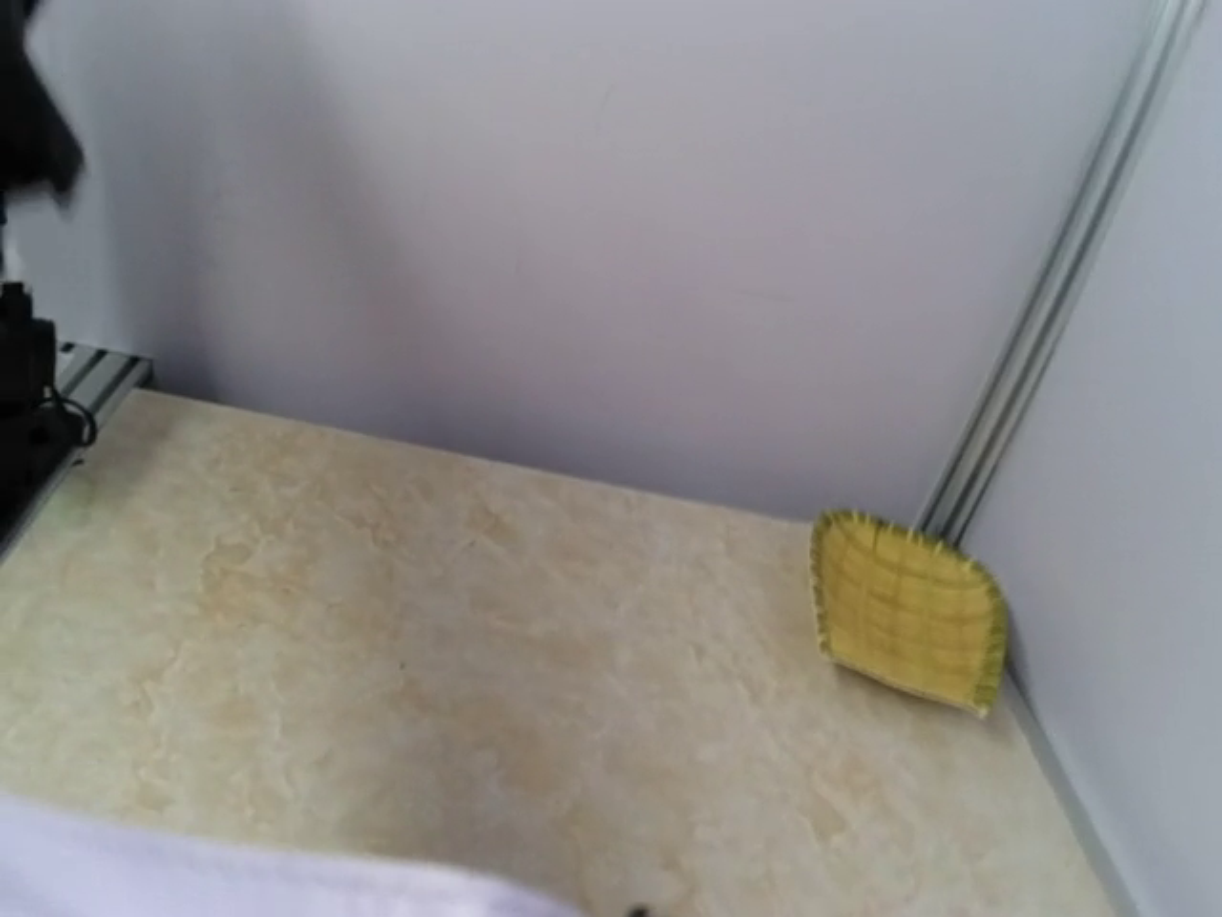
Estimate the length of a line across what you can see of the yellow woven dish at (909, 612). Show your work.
True size: about 15.9 cm
Edges: (812, 578), (1006, 643)
Size in the image = sqrt((1006 - 812)^2 + (643 - 578)^2) = 205 px
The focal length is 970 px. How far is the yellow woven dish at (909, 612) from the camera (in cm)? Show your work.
Depth = focal length * true size / size in the image = 970 * 15.9 / 205 = 75.2 cm
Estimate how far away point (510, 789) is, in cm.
50.7
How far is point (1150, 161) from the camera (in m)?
0.712
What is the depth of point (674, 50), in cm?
68.8
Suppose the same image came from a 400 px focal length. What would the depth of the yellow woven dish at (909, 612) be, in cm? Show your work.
Depth = focal length * true size / size in the image = 400 * 15.9 / 205 = 31.0 cm
